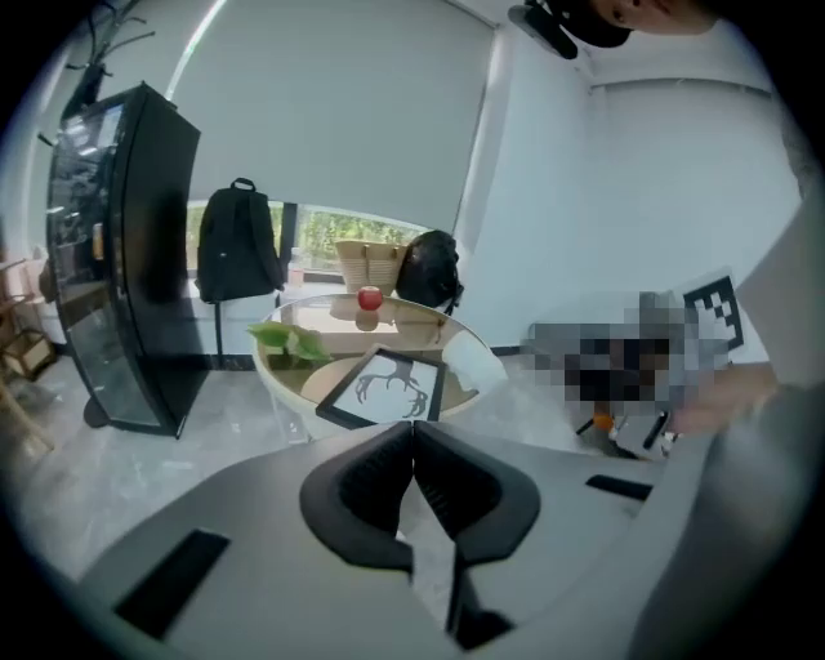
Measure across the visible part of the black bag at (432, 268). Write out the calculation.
Physical size ≈ 28.3 cm
Edge pixels: (404, 258), (457, 277)
Size in the image = sqrt((457 - 404)^2 + (277 - 258)^2) = 56 px
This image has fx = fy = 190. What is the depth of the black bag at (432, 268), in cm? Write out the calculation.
Depth = focal length * physical size / size in the image = 190 * 28.3 / 56 = 96.0 cm
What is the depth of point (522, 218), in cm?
102.7
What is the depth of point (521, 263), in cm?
117.8
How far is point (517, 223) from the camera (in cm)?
103.1
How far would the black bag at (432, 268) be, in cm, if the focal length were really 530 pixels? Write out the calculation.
Depth = focal length * physical size / size in the image = 530 * 28.3 / 56 = 267.8 cm
